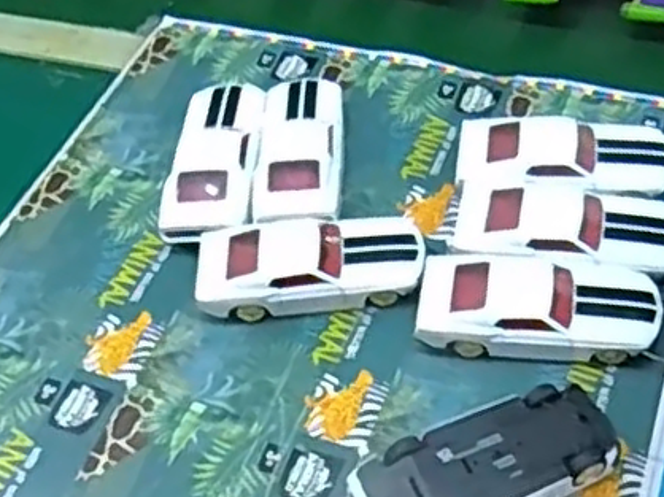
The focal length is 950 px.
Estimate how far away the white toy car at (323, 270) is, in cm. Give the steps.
Endpoints: (196, 281), (425, 252)
Real size ≈ 13.5 cm
Apparent size = √((425 − 196)² + (281 − 252)²) = 231 px
Distance from the camera = focal length × real size ÷ apparent size = 950 × 13.5 ÷ 231 = 55.5 cm
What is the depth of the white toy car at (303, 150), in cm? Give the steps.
Endpoints: (306, 77), (295, 218)
Real size ≈ 9.2 cm
Apparent size = √((306 − 295)² + (218 − 77)²) = 141 px
Distance from the camera = focal length × real size ÷ apparent size = 950 × 9.2 ÷ 141 = 62.0 cm
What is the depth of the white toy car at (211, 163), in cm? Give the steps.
Endpoints: (220, 84), (198, 242)
Real size ≈ 10.3 cm
Apparent size = √((220 − 198)² + (242 − 84)²) = 160 px
Distance from the camera = focal length × real size ÷ apparent size = 950 × 10.3 ÷ 160 = 61.2 cm
